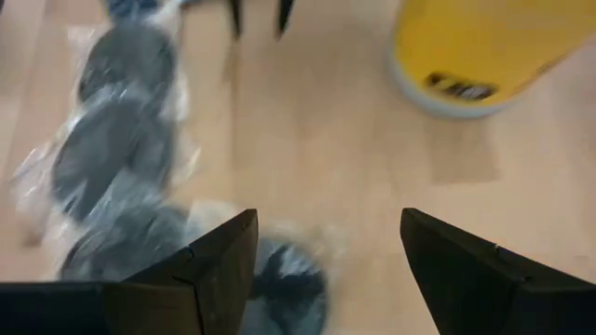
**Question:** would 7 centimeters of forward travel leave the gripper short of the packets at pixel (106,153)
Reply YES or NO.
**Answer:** YES.

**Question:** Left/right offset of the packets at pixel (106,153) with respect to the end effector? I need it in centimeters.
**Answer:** 15.2 centimeters left.

